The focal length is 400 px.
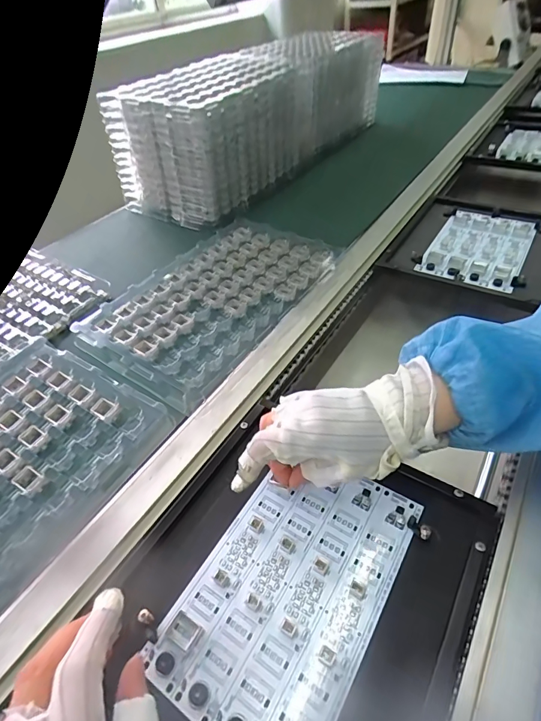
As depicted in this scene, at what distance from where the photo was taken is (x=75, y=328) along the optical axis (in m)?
0.48

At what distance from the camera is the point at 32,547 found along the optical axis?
32.7cm

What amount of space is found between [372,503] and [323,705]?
14.2 centimetres

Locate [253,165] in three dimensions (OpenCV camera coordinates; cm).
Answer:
(-3.1, -35.0, 72.5)

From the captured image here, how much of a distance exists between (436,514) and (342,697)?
148 mm

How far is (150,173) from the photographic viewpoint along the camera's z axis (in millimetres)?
689

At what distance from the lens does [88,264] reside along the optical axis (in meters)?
0.65

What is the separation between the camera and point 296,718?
252 mm

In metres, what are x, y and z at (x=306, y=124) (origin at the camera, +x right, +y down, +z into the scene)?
(0.071, -0.473, 0.810)

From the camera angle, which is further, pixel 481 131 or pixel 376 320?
pixel 481 131

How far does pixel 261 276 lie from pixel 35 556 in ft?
1.32

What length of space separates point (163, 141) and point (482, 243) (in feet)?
1.70

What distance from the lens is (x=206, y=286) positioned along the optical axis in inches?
21.62

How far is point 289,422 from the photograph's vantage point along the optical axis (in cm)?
29.7

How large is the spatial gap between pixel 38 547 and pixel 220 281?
14.38 inches

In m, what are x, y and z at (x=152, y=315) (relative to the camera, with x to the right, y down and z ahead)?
(-0.148, -0.057, 0.506)

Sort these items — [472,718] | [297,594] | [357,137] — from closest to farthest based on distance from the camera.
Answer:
[472,718]
[297,594]
[357,137]

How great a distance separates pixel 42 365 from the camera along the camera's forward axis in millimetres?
452

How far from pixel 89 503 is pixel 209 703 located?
0.18m

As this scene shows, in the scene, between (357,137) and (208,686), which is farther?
(357,137)

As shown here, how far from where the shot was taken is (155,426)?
15.61 inches

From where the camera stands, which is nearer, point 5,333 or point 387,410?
point 387,410

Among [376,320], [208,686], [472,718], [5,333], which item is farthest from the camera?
[376,320]
